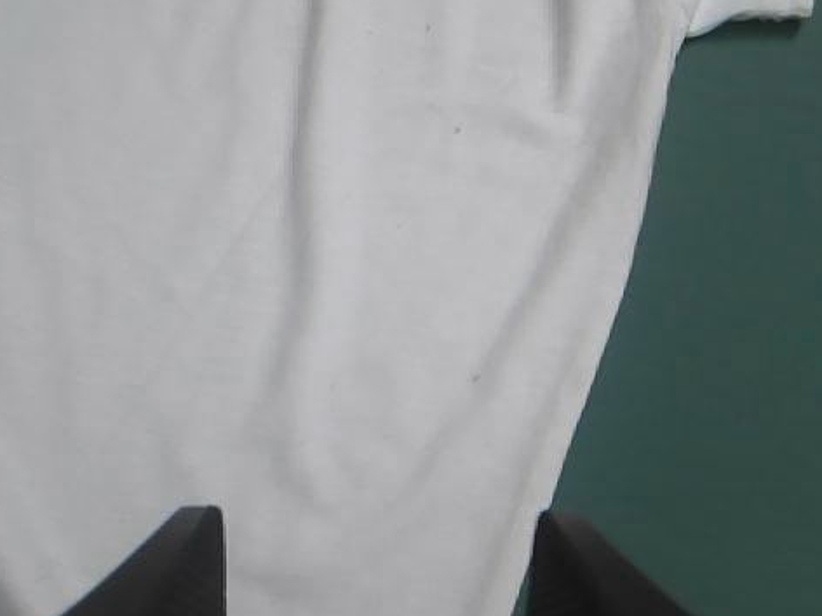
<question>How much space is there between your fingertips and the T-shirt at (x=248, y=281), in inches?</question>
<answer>approx. 9 in</answer>
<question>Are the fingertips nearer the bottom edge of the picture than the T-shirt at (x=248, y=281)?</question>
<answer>yes</answer>
